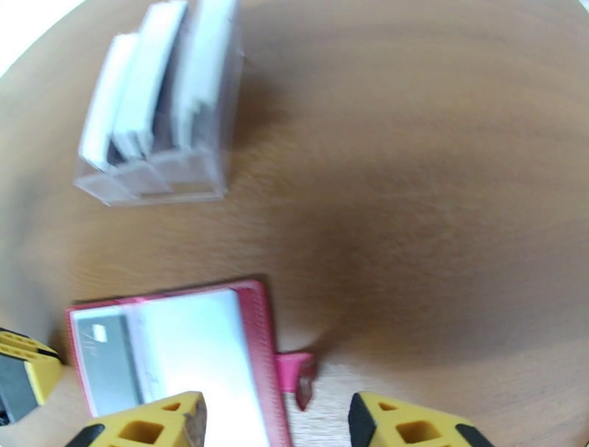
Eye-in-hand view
(1) Please report the distance between the lens and the point at (95, 111).
Solution: 12.7 cm
(2) Please report the distance between the lens and the point at (302, 41).
Solution: 17.0 cm
(3) Please report the distance between the lens and the point at (446, 387).
Solution: 13.8 cm
